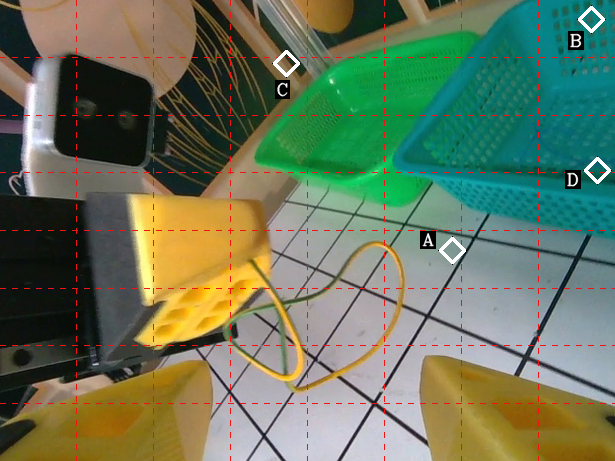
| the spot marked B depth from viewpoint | 15.9 inches |
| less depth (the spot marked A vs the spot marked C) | the spot marked A |
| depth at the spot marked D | 14.7 inches |
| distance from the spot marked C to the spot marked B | 20.8 inches |
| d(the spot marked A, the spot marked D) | 6.0 inches |
